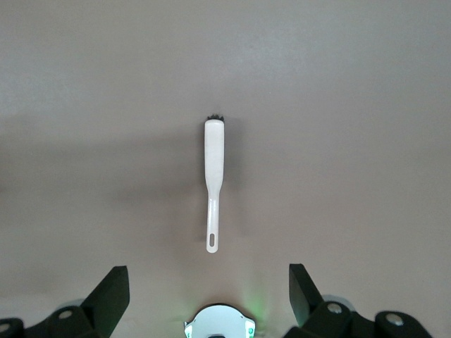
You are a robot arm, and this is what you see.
Is the brush at (213, 177) at a distance of less than 100 centimeters from the tips of the gripper fingers? Return a boolean.
True

